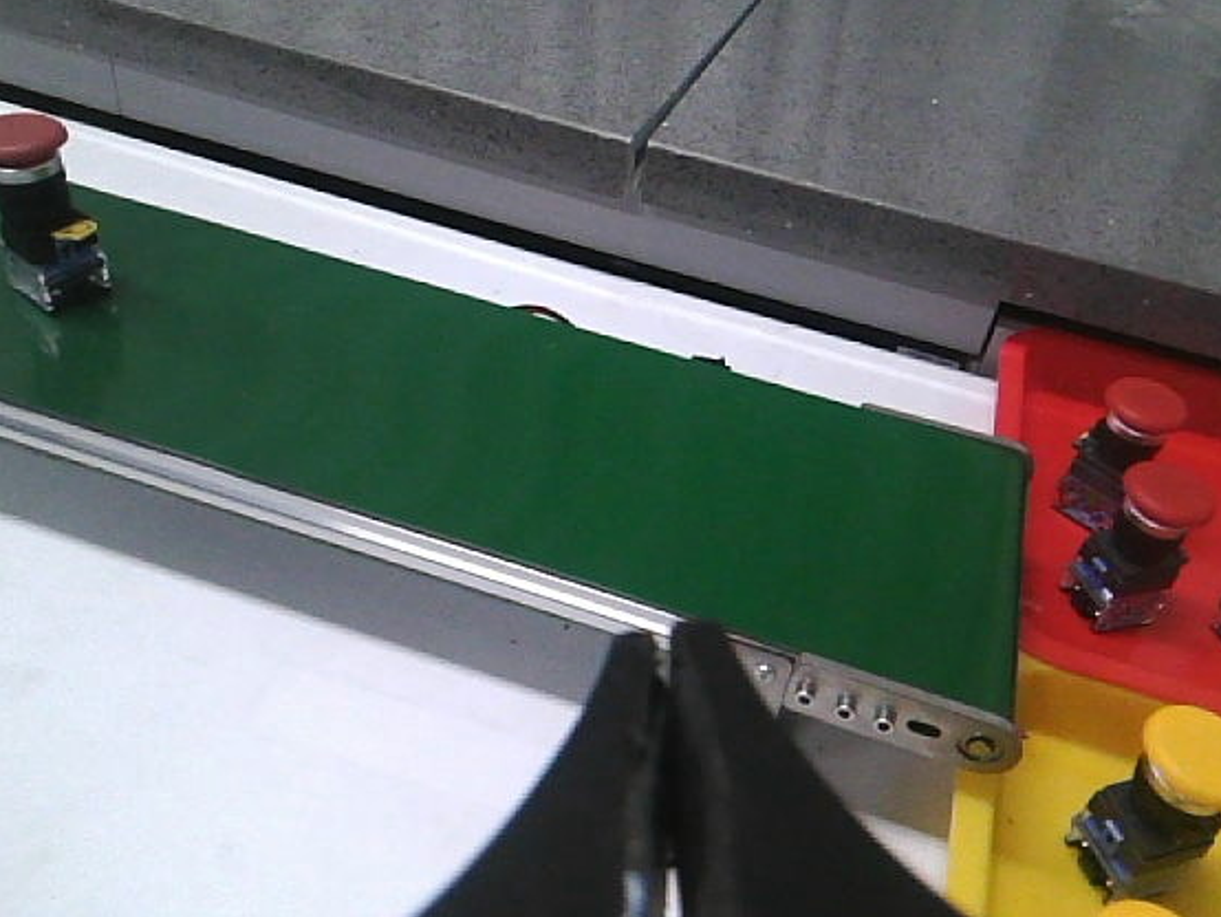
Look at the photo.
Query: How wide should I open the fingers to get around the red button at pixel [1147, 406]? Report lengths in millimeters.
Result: 35
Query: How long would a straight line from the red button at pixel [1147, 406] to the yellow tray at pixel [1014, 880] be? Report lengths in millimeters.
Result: 227
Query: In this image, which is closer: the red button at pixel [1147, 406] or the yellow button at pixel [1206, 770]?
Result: yellow button
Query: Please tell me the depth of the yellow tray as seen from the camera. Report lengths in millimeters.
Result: 400
